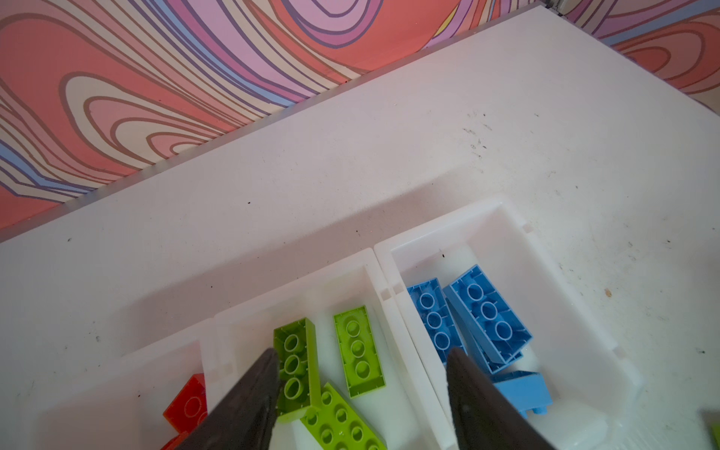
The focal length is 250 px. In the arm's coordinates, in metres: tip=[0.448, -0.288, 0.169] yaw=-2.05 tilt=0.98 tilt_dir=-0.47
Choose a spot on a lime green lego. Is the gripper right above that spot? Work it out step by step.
Lime green lego: pixel (361, 361)
Where the gripper would land: (363, 369)
Error right in the image ≈ -0.001 m
Error up in the image ≈ 0.006 m
Image right, in the arm's axes = (cos(yaw), sin(yaw)) = (cos(-2.05), sin(-2.05)) = (-0.461, -0.887)
Image up, in the arm's axes = (-sin(yaw), cos(yaw)) = (0.887, -0.461)
Move = error right × image right + error up × image up = -0.001 × (-0.461, -0.887) + 0.006 × (0.887, -0.461) = (0.006, -0.002) m
Target = tip + move = (0.448, -0.288) + (0.006, -0.002) = (0.454, -0.290) m
Distance to move = √(0.006² + (-0.002)²) = 0.006 m
Lined up (within 0.02 m)? 0.006 < 0.02, so yes
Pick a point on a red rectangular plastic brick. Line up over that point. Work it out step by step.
Red rectangular plastic brick: pixel (186, 411)
Where the gripper would land: (363, 369)
Error right in the image ≈ -0.139 m
Error up in the image ≈ -0.026 m
Image right, in the arm's axes = (cos(yaw), sin(yaw)) = (cos(-2.05), sin(-2.05)) = (-0.461, -0.887)
Image up, in the arm's axes = (-sin(yaw), cos(yaw)) = (0.887, -0.461)
Move = error right × image right + error up × image up = -0.139 × (-0.461, -0.887) + (-0.026) × (0.887, -0.461) = (0.041, 0.135) m
Target = tip + move = (0.448, -0.288) + (0.041, 0.135) = (0.489, -0.153) m
Distance to move = √(0.041² + 0.135²) = 0.141 m
Already lined up (within 0.02 m)? 0.141 ≥ 0.02, so no
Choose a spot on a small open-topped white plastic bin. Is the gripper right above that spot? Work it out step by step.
Small open-topped white plastic bin: pixel (483, 235)
Where the gripper would land: (363, 369)
Error right in the image ≈ 0.116 m
Error up in the image ≈ 0.103 m
Image right, in the arm's axes = (cos(yaw), sin(yaw)) = (cos(-2.05), sin(-2.05)) = (-0.461, -0.887)
Image up, in the arm's axes = (-sin(yaw), cos(yaw)) = (0.887, -0.461)
Move = error right × image right + error up × image up = 0.116 × (-0.461, -0.887) + 0.103 × (0.887, -0.461) = (0.038, -0.150) m
Target = tip + move = (0.448, -0.288) + (0.038, -0.150) = (0.486, -0.438) m
Distance to move = √(0.038² + (-0.150)²) = 0.155 m
Lined up (within 0.02 m)? 0.155 ≥ 0.02, so no
